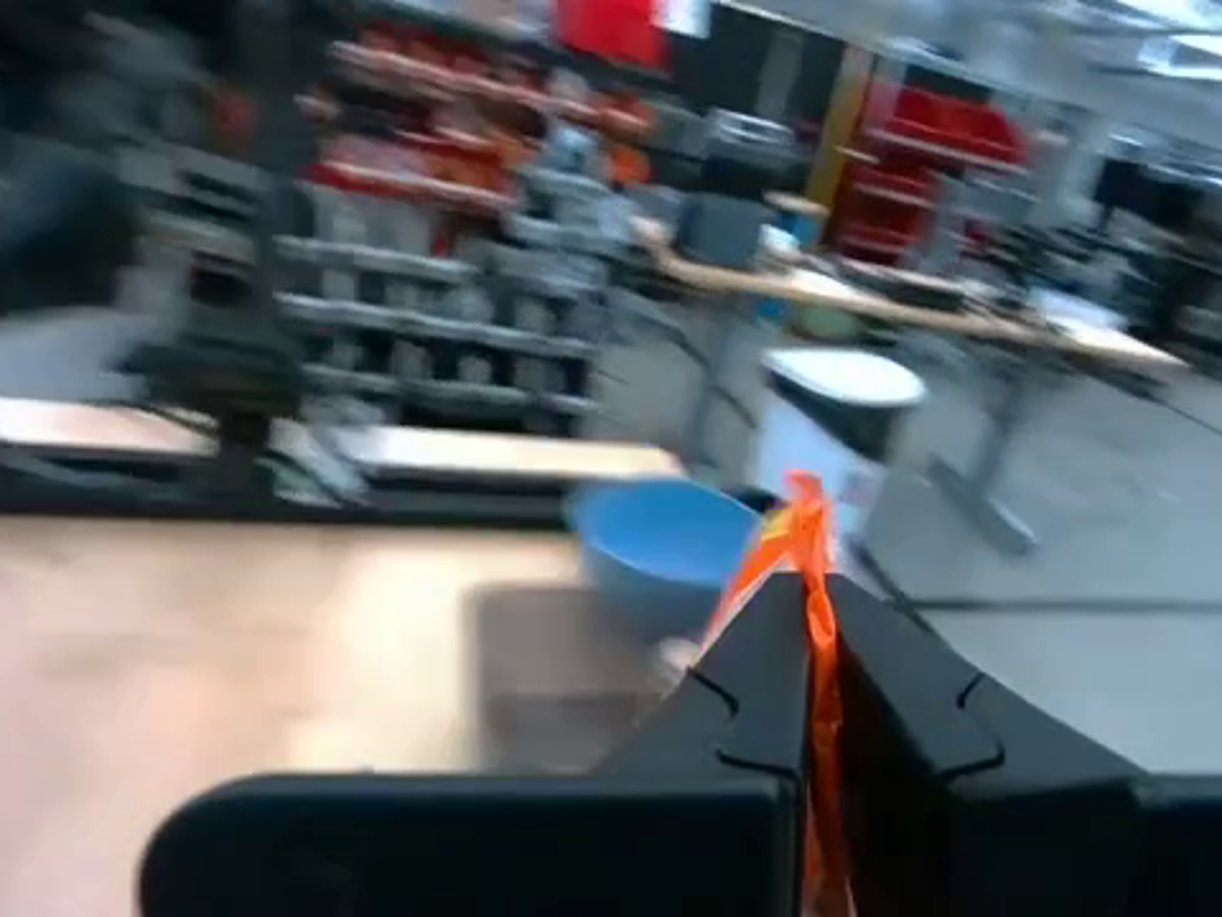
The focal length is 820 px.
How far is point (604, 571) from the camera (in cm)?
55.3
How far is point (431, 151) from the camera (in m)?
2.035
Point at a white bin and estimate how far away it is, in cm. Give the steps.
Position in the image: (841, 393)
Opposite edges: (761, 415), (884, 472)
Size in the image = sqrt((884 - 761)^2 + (472 - 415)^2) = 136 px
Actual size ≈ 37.5 cm
Depth = focal length * actual size / size in the image = 820 * 37.5 / 136 = 226.1 cm
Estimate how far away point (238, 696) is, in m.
0.462
